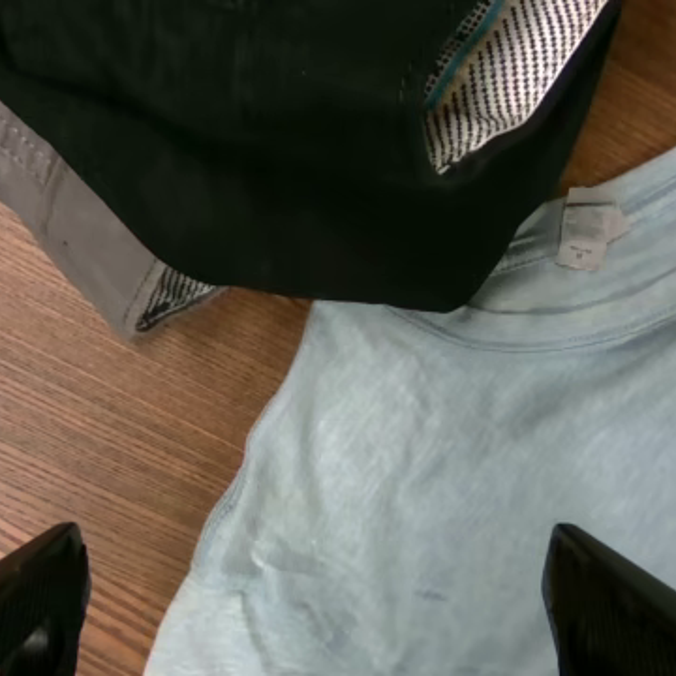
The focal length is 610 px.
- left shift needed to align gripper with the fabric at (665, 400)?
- No.
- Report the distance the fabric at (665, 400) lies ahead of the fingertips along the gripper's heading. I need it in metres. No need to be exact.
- About 0.13 m.
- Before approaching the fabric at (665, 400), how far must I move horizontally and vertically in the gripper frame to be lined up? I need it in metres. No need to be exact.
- 0.14 m to the right, 0.06 m down.
